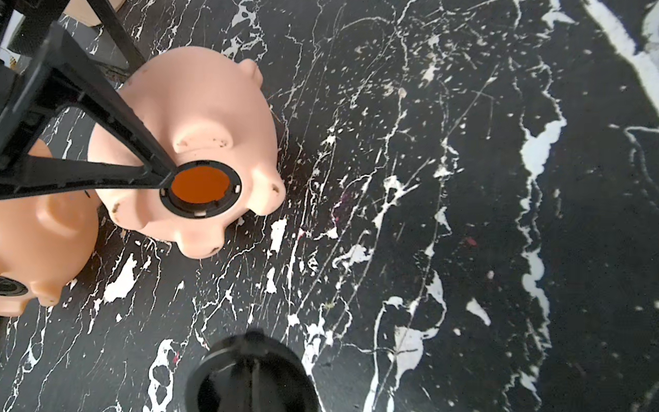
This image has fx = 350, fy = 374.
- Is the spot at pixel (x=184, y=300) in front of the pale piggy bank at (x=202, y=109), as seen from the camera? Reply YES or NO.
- NO
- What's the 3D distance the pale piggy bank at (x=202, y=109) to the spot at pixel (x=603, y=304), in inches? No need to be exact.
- That's roughly 7 inches.
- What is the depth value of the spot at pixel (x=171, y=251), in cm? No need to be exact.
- Around 25 centimeters.
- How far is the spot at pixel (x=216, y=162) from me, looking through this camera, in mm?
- It's roughly 164 millimeters from the lens.
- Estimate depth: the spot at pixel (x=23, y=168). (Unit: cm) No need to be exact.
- The depth is 10 centimeters.
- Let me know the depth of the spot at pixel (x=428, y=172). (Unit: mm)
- Its depth is about 206 millimeters.
